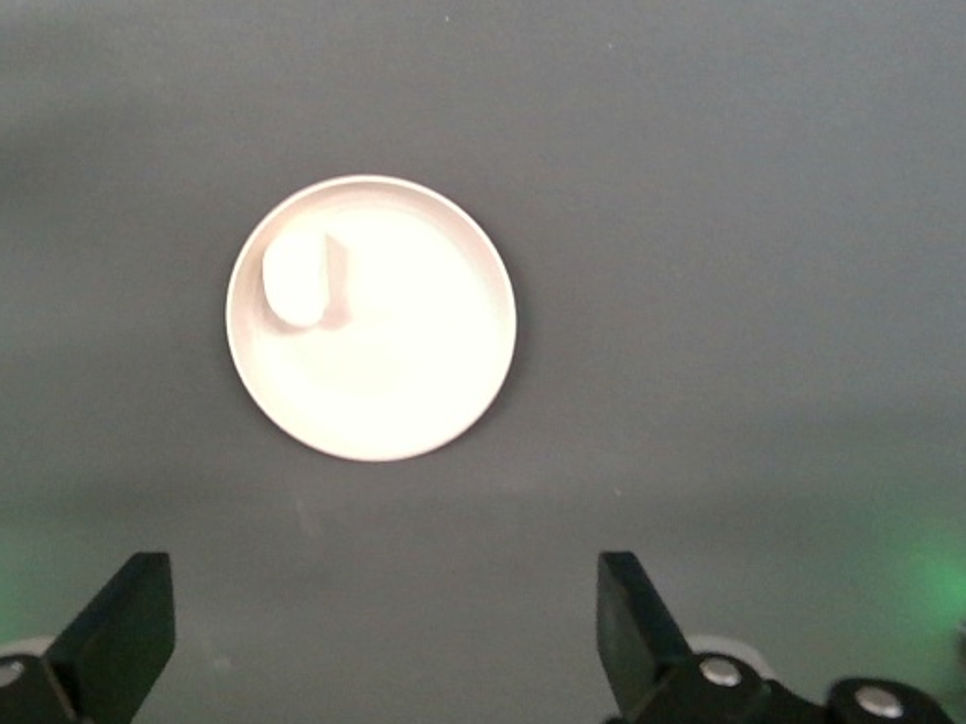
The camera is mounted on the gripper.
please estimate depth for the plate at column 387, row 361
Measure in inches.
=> 20.4 in.
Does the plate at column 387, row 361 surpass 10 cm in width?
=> Yes.
